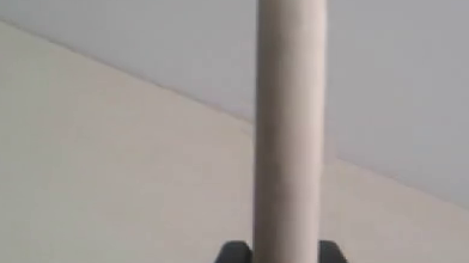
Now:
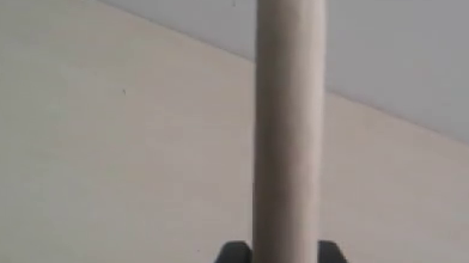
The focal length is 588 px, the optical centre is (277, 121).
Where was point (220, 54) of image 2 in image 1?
[77, 62]
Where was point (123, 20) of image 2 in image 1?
out of view
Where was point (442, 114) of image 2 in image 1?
[326, 137]
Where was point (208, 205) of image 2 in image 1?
out of view
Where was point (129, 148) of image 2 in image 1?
out of view
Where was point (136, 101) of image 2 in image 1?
out of view
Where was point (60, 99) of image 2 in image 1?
out of view
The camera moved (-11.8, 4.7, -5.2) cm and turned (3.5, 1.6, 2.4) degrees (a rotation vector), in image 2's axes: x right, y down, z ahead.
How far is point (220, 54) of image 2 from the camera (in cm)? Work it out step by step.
Match in image 1: (77, 62)
Lens distortion: small
With the camera's turn undone = (77, 62) rotated by (-3.5, -1.6, -2.4) degrees = (58, 106)
Disparity in x = 58 - 220 = -162 px
Pixels from centre = 58 - 277 = -219 px
Depth = (focal length · move right - pixels from centre · move ahead) / disparity = (588 · (-11.8) - (-219) · (-5.2)) / (-162) = (-6938.4 - 1138.8) / (-162) = -8077.2 / (-162) = 49.9 cm
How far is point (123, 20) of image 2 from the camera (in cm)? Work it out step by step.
Match in image 1: out of view, so can't triangulate
Estimated depth ≈ 48.8 cm
